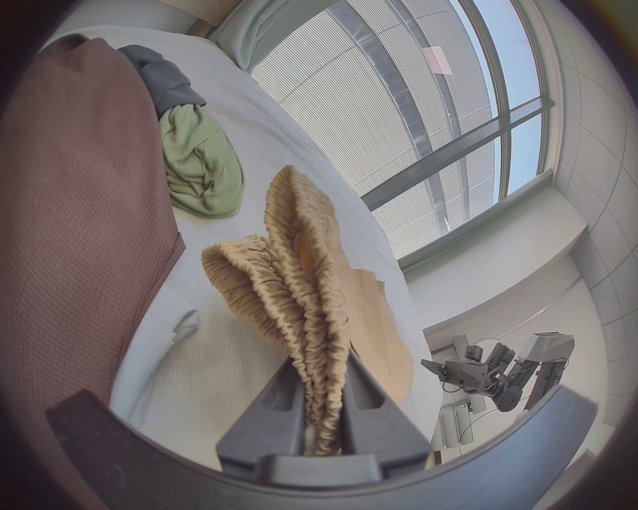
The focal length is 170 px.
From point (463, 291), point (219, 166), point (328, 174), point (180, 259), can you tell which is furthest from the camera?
point (463, 291)

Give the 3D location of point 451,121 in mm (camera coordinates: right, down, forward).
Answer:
(1066, -1078, 931)

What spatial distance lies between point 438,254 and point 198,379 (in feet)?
7.541

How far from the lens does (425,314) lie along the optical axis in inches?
67.78

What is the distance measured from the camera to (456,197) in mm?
1433

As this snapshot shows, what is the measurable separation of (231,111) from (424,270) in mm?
2256

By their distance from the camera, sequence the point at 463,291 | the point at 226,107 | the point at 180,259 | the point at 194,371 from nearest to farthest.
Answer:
the point at 194,371, the point at 180,259, the point at 226,107, the point at 463,291

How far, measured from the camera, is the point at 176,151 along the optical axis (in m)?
0.105

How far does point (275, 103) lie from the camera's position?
2.085 ft

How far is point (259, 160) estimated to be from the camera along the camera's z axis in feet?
0.862

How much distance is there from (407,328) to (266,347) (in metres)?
0.596

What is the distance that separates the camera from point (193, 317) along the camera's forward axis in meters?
0.096

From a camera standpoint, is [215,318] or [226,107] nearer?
[215,318]

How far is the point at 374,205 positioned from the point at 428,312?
4.492ft

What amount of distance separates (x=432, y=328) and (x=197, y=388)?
2.308 m

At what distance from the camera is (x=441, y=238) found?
170.9cm

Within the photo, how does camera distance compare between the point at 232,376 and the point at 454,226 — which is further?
the point at 454,226

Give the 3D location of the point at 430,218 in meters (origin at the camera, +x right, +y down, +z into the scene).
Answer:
(1.191, -0.397, 1.623)

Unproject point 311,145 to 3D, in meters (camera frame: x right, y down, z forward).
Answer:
(-0.037, -0.538, 0.755)

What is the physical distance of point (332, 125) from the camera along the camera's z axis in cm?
96.3

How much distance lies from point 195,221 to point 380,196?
58.09 inches

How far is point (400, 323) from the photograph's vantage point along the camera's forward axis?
512mm
